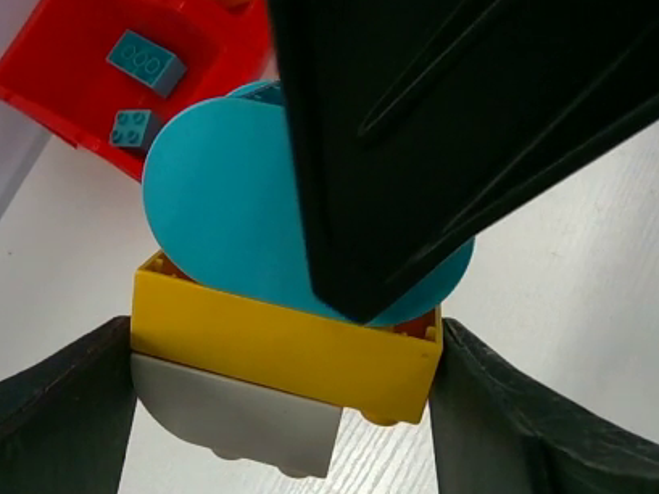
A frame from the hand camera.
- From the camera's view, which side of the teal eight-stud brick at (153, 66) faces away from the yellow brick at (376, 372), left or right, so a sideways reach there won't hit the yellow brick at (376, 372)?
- Left
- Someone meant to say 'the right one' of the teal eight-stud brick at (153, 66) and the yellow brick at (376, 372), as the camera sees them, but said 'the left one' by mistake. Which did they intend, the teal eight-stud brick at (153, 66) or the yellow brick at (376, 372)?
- The yellow brick
